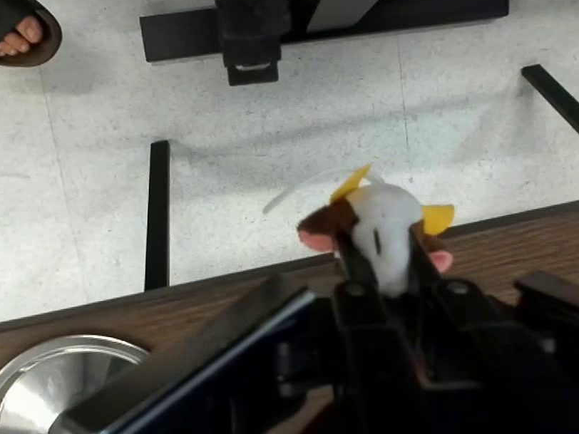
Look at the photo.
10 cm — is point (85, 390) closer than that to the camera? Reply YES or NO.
NO.
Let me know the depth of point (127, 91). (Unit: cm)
93.3 cm.
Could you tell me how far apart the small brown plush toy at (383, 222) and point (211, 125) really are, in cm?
Around 82.7 cm, point to point.
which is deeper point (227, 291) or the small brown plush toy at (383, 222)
That would be point (227, 291).
